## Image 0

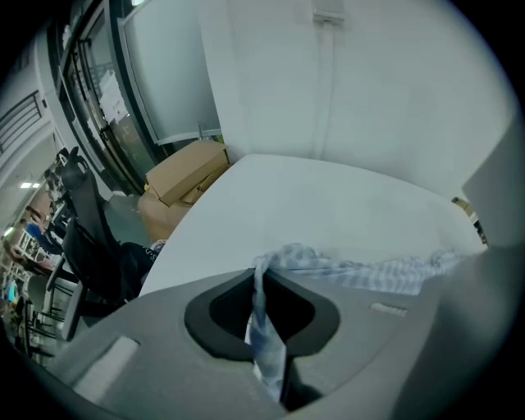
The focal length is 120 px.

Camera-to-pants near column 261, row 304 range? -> 9.3cm
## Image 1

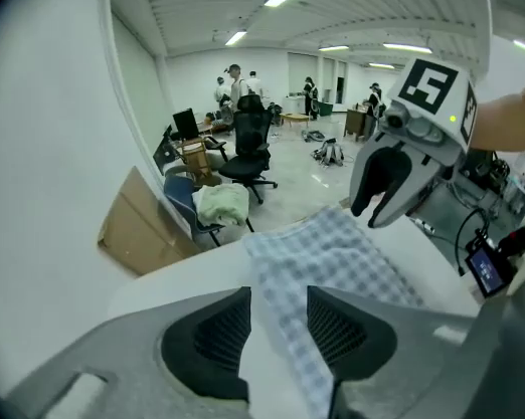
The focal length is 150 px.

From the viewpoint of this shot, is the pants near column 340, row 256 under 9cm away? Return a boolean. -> false
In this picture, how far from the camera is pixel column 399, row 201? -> 11.7cm
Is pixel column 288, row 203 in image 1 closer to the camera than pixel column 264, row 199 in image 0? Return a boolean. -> false
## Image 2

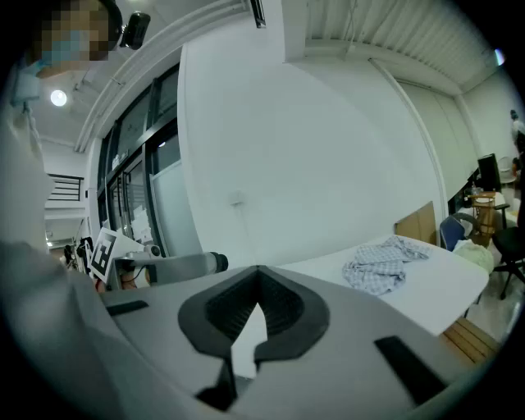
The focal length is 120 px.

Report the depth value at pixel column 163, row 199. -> 137.5cm
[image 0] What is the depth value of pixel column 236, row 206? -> 31.1cm
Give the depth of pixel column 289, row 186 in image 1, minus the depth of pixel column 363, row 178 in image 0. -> 186.5cm
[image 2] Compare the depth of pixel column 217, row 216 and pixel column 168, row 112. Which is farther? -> pixel column 168, row 112
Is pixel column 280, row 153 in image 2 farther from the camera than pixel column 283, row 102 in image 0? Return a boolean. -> true
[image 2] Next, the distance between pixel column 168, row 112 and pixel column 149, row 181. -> 97.7cm
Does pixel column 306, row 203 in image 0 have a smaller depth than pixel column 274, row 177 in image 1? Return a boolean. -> true
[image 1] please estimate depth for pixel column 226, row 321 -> 6.5cm
